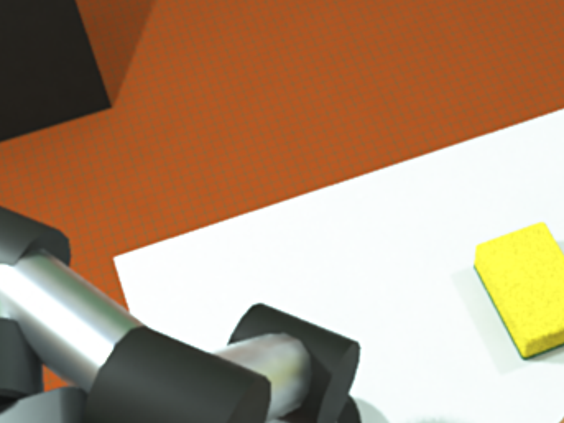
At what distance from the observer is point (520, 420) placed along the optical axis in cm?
98.3

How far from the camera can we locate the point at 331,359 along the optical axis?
0.834 meters

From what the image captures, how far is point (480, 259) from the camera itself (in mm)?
1034

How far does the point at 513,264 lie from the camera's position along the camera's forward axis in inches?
40.35

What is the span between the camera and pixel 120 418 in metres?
0.664

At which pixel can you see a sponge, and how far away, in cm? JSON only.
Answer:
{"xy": [535, 290], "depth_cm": 100.9}

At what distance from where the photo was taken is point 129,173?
2026 millimetres
